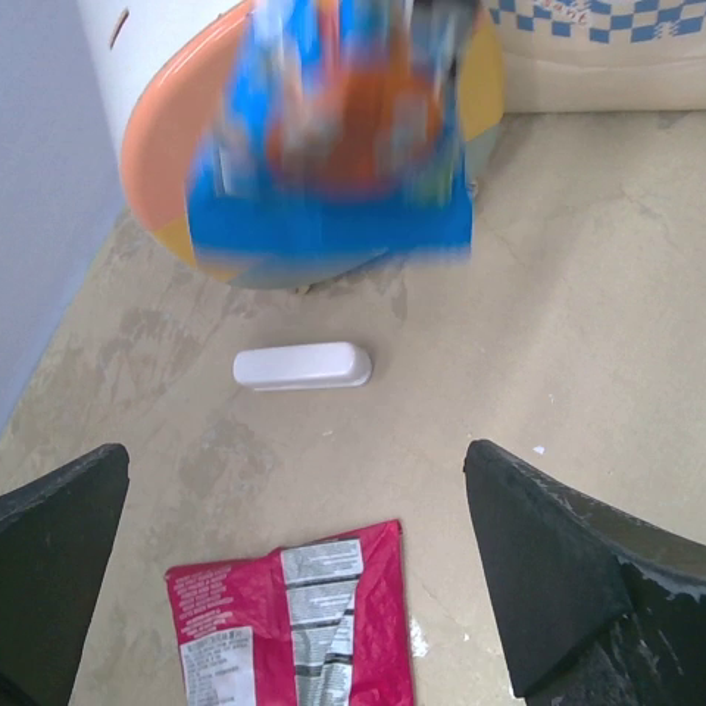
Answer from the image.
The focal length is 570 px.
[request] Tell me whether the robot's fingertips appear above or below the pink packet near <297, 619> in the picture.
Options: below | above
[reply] above
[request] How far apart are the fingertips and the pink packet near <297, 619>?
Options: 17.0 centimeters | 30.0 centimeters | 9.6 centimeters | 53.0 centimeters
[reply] 30.0 centimeters
